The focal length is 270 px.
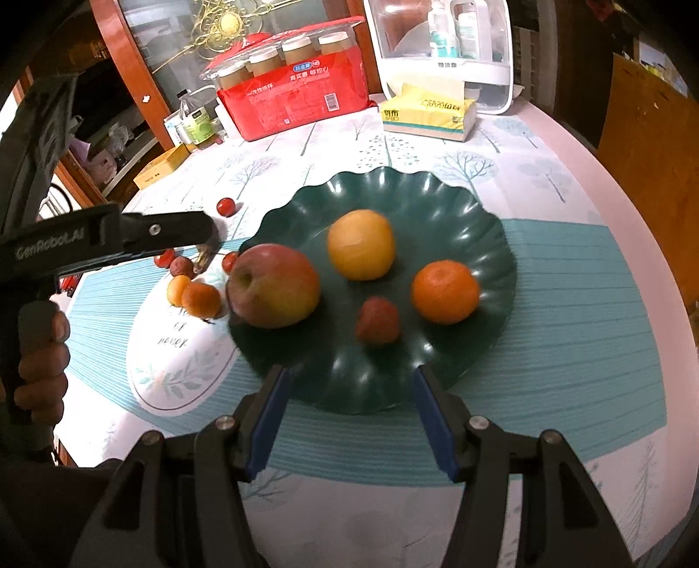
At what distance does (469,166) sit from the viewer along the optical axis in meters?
0.28

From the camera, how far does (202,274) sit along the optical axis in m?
0.28

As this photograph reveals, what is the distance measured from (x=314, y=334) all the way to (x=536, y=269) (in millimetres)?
199

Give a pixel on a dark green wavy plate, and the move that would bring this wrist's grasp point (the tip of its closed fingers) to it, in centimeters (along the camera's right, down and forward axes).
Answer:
(458, 209), offset (10.0, -12.1, 9.4)

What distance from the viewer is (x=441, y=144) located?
1.057ft

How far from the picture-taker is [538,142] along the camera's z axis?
0.30 meters

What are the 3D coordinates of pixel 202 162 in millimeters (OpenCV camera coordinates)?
(-358, -335, 511)

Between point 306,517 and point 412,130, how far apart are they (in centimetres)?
47.8

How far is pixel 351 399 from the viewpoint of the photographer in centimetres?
15.4

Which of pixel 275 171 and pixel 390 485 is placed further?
pixel 275 171

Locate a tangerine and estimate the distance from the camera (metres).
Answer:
(443, 290), 0.161 metres

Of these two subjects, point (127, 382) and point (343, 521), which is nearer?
point (343, 521)

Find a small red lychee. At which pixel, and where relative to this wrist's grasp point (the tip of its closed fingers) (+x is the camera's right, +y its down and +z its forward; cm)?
[376, 321], offset (1.5, -2.4, 3.7)

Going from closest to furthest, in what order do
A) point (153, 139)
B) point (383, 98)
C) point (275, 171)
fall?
point (275, 171) < point (383, 98) < point (153, 139)

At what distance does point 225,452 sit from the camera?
63 millimetres

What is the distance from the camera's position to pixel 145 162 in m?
1.17

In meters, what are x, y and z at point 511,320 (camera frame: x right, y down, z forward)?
(0.124, 0.015, 0.178)

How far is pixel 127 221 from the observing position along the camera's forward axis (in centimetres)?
8.0

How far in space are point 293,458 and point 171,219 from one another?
168 mm

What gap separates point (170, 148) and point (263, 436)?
1022mm

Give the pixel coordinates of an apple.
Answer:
(272, 290)
